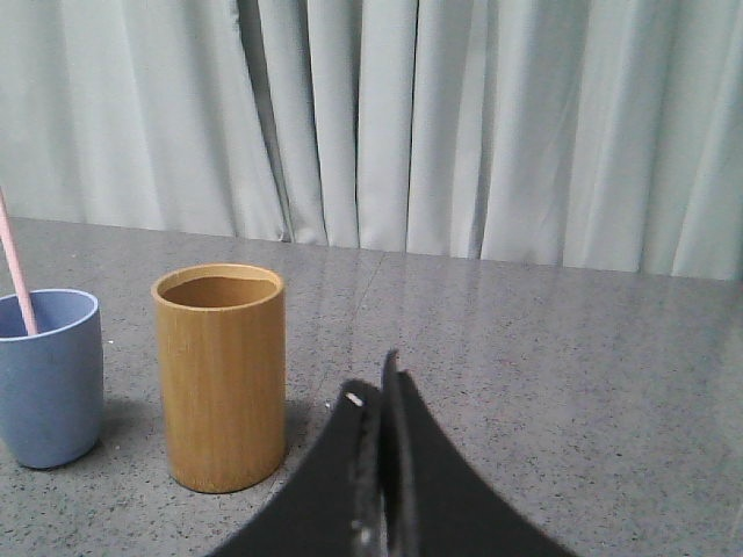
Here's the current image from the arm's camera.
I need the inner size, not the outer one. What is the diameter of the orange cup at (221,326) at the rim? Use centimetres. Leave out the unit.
7.8
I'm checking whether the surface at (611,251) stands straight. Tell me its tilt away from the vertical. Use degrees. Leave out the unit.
0
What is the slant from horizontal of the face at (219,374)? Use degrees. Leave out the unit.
89
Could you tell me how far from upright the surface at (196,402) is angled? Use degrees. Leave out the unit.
1
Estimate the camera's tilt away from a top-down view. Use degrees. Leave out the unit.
69
